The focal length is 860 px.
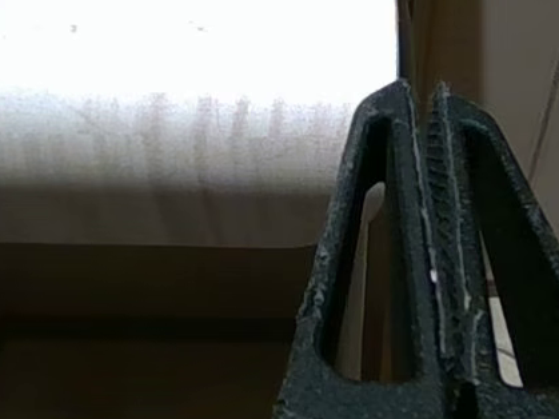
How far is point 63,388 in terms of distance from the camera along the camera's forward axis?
957mm

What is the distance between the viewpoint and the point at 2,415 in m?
0.94

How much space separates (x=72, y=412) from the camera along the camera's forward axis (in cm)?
94.5

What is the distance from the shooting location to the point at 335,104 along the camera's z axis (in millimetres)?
241
